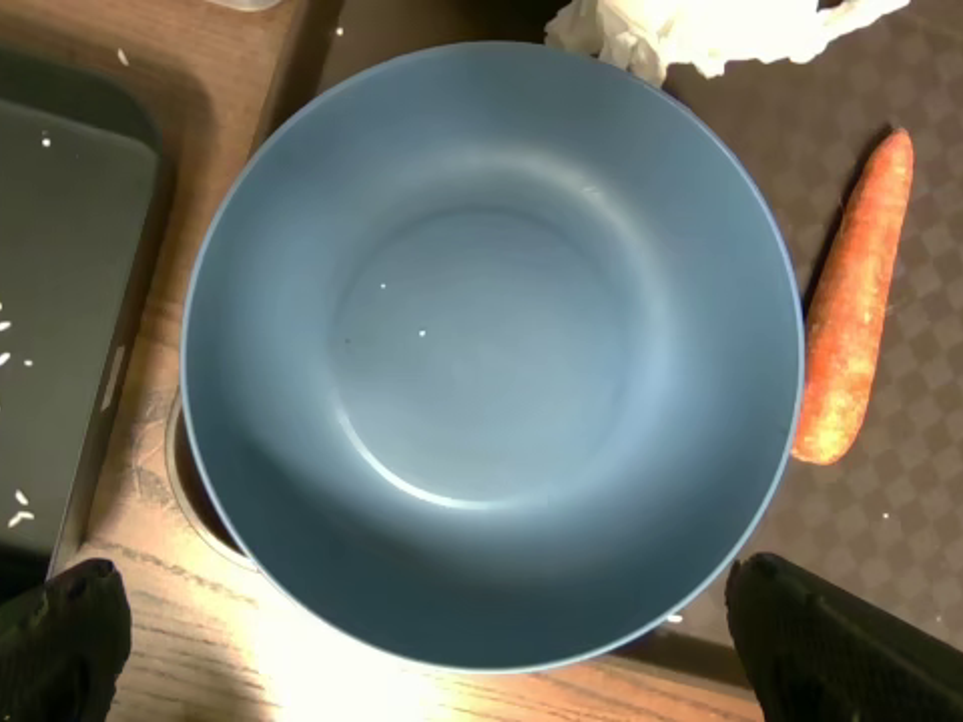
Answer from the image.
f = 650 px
Query: If a divider were set up midway between the carrot and the tissue, which compartment would the carrot end up in, from the camera's view: left or right?
Result: right
Query: Viewing this photo on a small screen that starts at the top and scrolls down, which of the tissue or the carrot comes into view first?
Result: the tissue
Query: To get closer to the tissue, which way should the gripper slide sideways in the camera's view, right or left?
Result: right
Query: Which of the carrot or the tissue would a wiper moving downward from the image's top border reach sooner?
Result: the tissue
